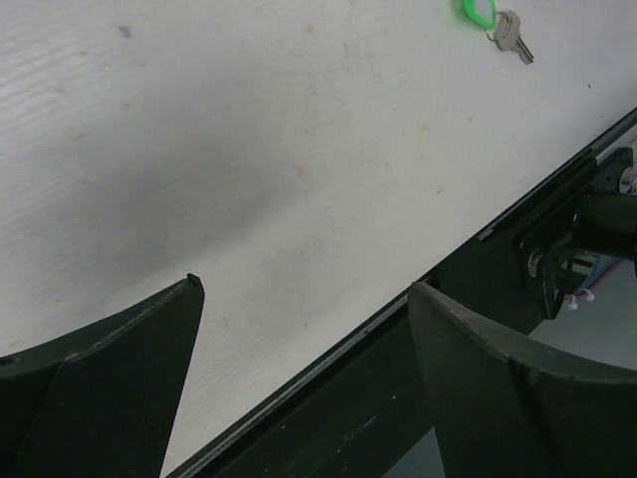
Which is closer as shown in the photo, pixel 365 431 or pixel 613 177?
pixel 365 431

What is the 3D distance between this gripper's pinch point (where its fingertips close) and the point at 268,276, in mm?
96

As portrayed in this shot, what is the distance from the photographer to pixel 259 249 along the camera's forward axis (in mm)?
234

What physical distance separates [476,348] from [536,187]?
1.102 feet

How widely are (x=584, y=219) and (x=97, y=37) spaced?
1.384 ft

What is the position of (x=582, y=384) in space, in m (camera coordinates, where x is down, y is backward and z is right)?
(0.019, -0.052, 0.036)

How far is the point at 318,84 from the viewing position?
225 mm

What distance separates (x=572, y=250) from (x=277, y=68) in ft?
1.17

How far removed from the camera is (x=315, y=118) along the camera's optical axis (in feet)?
0.75

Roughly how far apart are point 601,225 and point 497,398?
37.7cm

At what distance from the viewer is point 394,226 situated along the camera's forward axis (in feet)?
0.93

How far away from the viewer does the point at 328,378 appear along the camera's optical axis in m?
0.29

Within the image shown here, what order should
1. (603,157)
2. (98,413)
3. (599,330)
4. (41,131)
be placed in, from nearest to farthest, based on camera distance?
1. (98,413)
2. (41,131)
3. (603,157)
4. (599,330)

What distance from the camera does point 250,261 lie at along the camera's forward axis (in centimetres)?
23.4

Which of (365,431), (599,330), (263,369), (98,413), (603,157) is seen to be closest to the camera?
(98,413)

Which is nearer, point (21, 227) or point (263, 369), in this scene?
point (21, 227)

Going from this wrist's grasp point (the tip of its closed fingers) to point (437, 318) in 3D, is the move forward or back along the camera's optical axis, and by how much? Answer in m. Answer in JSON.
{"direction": "back", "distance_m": 0.035}

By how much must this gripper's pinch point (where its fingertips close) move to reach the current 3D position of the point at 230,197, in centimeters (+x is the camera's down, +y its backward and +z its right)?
(-4.2, -6.8, -4.3)

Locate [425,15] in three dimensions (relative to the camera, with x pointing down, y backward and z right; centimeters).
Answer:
(-14.7, -25.0, 7.1)

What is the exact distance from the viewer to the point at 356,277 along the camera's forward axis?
279 mm

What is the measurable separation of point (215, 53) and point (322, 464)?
0.30m

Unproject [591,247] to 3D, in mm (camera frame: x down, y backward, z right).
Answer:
(4, -383, 272)

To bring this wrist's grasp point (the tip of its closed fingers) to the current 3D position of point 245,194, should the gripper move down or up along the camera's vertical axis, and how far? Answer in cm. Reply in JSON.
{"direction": "up", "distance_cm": 4.5}

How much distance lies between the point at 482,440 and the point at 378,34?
22.9 cm

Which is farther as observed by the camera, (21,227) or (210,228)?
(210,228)

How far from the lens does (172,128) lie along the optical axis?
193mm

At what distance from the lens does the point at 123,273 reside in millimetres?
199
